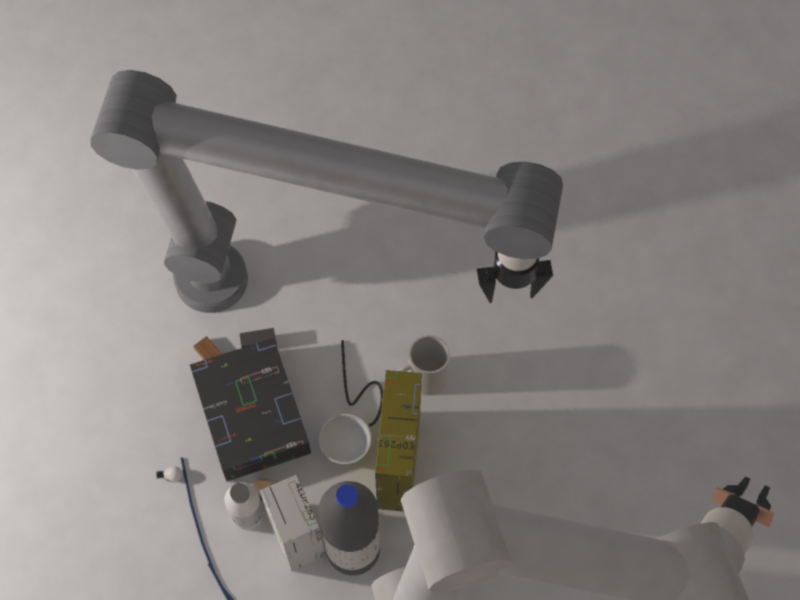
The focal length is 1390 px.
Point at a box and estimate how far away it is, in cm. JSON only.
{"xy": [397, 438], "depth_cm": 212.9}
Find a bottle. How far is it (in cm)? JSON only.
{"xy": [350, 527], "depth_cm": 201.5}
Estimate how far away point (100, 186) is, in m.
2.537
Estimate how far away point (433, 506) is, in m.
1.664
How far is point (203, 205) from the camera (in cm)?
220.6
